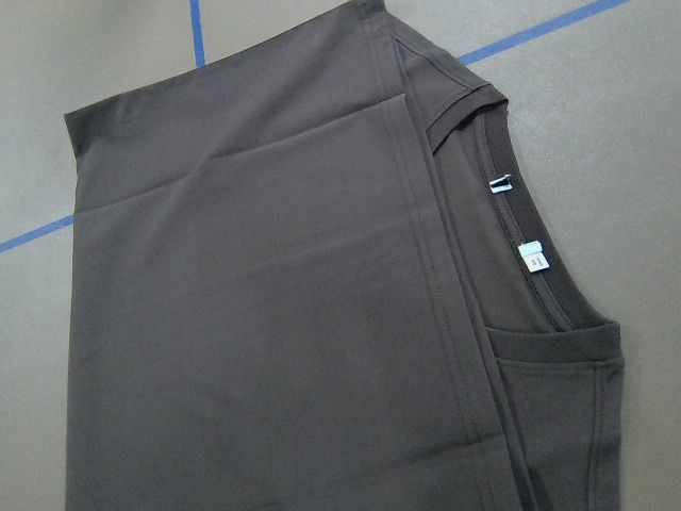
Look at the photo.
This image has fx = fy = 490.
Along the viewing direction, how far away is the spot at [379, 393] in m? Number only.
0.307
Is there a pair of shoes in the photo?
No, there are no shoes in view.
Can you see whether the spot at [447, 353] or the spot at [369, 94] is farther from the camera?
spot at [369, 94]
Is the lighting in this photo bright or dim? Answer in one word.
Dim
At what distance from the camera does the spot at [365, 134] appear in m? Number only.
0.378
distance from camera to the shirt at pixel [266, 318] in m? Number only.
0.352
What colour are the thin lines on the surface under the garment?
Blue
